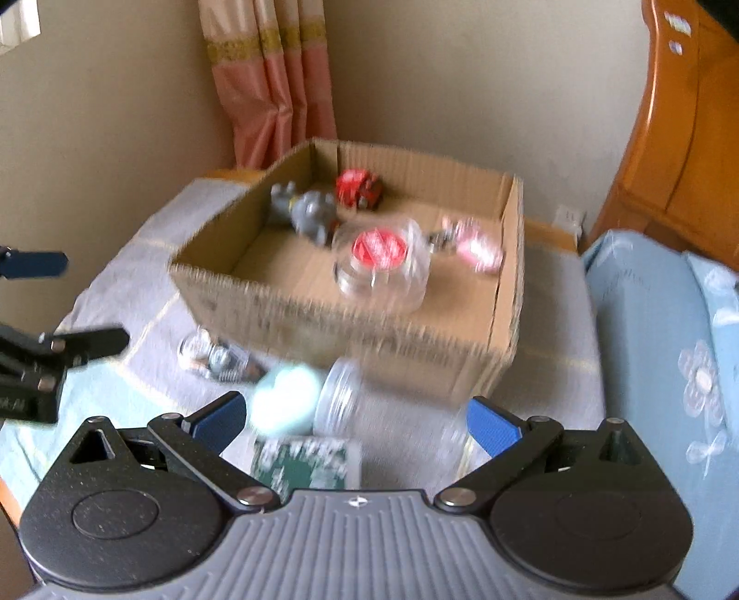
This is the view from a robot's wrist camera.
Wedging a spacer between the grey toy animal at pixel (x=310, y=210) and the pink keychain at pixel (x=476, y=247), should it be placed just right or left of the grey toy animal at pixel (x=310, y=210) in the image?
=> right
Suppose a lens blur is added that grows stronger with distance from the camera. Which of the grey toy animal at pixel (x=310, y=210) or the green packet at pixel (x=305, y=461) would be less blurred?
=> the green packet
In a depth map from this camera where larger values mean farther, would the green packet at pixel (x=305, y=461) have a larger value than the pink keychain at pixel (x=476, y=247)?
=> no
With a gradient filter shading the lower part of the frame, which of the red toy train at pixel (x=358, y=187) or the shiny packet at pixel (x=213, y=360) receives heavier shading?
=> the shiny packet
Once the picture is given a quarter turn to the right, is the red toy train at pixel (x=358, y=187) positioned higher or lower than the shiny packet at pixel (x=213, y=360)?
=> lower
